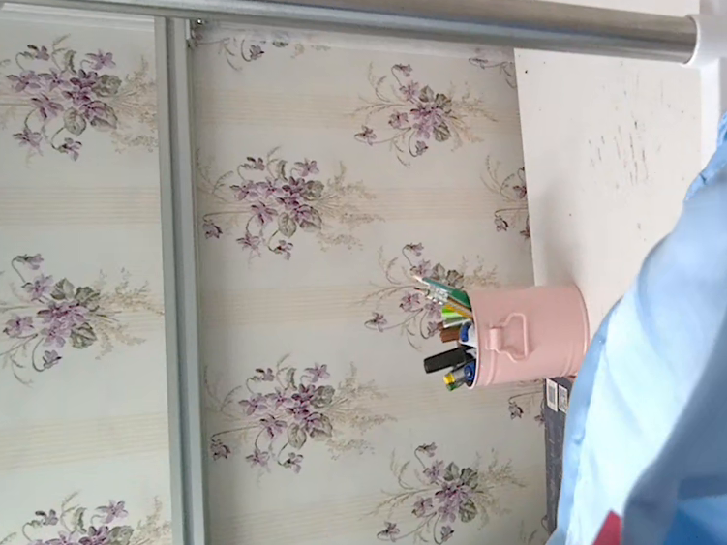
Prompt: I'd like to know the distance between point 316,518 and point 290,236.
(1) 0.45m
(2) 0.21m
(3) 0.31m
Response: 3

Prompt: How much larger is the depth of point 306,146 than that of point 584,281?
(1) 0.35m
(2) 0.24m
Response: 2

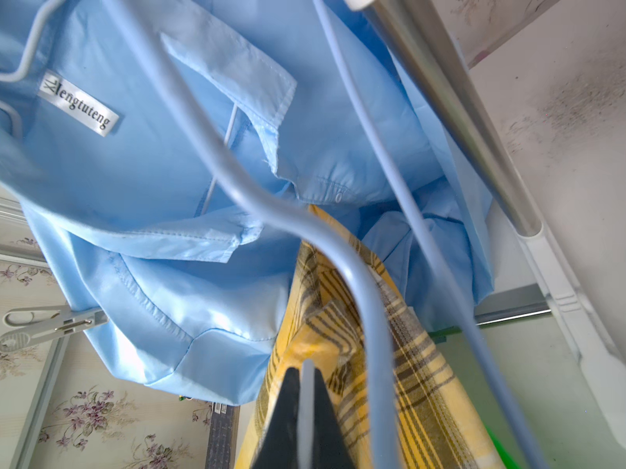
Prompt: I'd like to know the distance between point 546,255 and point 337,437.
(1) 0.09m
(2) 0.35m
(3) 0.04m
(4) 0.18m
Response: 2

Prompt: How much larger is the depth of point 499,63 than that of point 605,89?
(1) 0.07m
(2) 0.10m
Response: 2

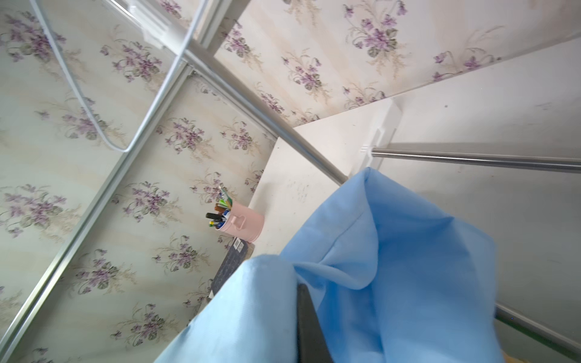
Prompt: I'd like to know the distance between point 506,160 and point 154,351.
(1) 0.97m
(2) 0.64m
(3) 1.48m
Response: 1

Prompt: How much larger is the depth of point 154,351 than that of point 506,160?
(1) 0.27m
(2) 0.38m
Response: 2

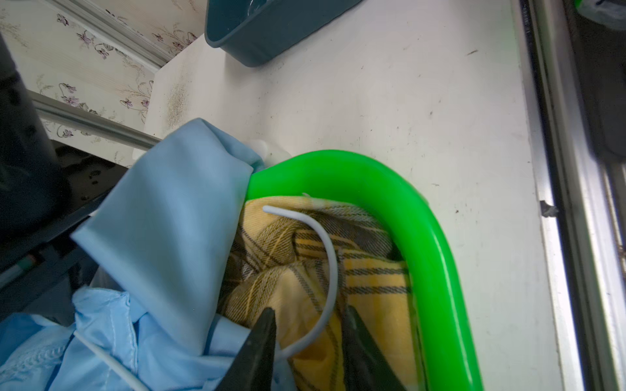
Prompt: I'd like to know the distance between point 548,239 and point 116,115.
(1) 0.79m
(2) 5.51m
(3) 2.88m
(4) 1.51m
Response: 1

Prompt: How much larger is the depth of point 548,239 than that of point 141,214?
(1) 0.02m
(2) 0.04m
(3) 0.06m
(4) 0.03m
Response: 2

